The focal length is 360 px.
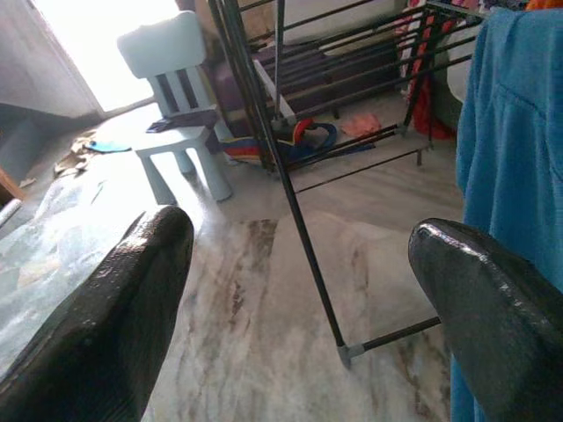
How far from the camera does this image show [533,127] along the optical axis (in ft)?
0.712

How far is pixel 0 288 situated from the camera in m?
1.291

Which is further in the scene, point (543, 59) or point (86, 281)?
point (543, 59)

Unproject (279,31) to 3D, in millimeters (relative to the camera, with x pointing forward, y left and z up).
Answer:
(420, 4, 211)

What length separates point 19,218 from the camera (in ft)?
5.357

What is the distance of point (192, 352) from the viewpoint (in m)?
0.897

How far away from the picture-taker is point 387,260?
0.955 m

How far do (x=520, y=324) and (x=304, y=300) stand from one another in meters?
0.896

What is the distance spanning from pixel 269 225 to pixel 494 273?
3.630 feet

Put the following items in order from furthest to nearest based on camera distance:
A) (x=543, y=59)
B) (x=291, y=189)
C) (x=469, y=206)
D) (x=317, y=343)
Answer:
(x=317, y=343) > (x=291, y=189) > (x=469, y=206) > (x=543, y=59)

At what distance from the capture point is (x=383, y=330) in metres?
0.820

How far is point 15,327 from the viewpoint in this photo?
1127 mm

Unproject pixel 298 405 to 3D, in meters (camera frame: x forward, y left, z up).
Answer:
(0.749, -0.034, -0.417)

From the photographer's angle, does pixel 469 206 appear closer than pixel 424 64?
Yes

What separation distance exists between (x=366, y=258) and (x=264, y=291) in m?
0.295

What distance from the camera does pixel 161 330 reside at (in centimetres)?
7.5

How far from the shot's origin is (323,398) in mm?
747

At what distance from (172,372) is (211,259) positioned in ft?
1.150

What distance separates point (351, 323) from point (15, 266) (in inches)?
51.47

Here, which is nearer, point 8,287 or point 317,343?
point 317,343

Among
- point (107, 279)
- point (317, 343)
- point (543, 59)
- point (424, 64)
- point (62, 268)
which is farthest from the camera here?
point (62, 268)

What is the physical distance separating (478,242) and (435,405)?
2.508 feet

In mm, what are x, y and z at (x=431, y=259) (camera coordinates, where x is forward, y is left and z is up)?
(91, -38, -13)
